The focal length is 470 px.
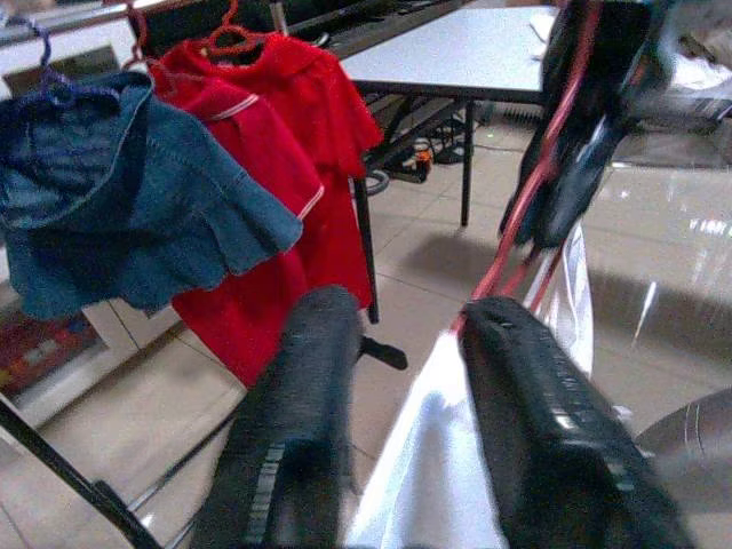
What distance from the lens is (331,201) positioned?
3.074 ft

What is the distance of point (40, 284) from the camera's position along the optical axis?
74.7 centimetres

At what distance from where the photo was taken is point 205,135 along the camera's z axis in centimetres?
64.8

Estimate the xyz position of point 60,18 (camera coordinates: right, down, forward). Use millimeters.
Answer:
(-383, -320, 581)

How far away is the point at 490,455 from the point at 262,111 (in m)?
0.745

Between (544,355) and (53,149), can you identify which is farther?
(53,149)

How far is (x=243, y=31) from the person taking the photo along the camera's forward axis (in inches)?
31.17

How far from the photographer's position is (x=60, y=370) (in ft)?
4.045

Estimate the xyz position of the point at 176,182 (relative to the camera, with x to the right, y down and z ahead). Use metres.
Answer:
(-0.279, -0.136, 0.680)

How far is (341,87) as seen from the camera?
83.7 centimetres

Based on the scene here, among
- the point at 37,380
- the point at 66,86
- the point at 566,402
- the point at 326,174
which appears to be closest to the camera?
the point at 566,402

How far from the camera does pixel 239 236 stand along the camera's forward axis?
71.6 centimetres

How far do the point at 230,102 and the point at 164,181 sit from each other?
0.160 meters

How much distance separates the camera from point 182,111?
63.3 centimetres

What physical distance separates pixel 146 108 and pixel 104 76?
0.233ft

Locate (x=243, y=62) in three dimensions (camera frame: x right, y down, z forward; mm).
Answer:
(-225, -383, 836)

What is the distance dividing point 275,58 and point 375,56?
0.294m

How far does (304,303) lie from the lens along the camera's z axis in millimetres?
105

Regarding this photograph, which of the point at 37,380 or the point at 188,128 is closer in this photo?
the point at 188,128

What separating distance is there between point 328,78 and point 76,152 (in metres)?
0.422

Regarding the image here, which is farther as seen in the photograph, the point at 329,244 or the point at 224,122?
the point at 329,244

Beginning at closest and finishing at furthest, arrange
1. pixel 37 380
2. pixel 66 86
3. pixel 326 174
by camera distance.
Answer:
pixel 66 86 < pixel 326 174 < pixel 37 380

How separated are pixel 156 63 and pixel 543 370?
0.795 meters
